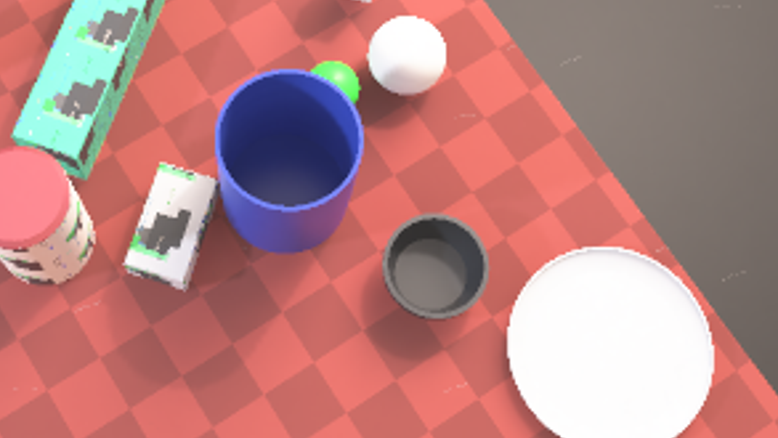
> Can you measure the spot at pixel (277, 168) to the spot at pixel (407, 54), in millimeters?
126 mm
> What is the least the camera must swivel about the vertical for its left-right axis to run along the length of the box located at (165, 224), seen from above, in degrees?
74°
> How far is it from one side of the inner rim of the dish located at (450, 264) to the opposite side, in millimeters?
66 mm
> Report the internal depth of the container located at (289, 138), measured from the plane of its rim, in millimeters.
122 mm
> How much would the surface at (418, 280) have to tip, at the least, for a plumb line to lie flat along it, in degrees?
90°
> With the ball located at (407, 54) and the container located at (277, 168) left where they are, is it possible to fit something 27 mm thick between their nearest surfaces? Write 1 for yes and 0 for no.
1
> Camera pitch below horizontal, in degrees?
75°
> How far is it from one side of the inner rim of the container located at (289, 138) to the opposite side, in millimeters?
88 mm
